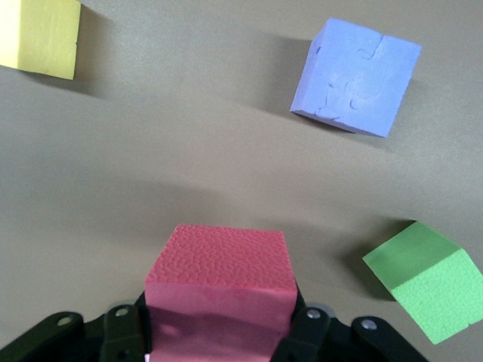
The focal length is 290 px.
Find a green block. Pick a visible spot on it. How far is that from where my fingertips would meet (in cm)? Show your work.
Where the fingertips would meet: at (225, 294), depth ~ 16.4 cm
Green block: at (428, 279), depth ~ 21.2 cm
Ahead = object depth - fingertip depth = 21.2 - 16.4 = 4.8 cm
Right of the fingertips ~ 14.5 cm
Down from the fingertips ~ 0.8 cm
Total distance = sqrt(ahead**2 + right**2 + down**2) = sqrt(4.8**2 + 14.5**2 + 0.8**2) = 15.3 cm
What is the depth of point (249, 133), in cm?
25.6
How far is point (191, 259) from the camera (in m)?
0.129
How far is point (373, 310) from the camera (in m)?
0.287
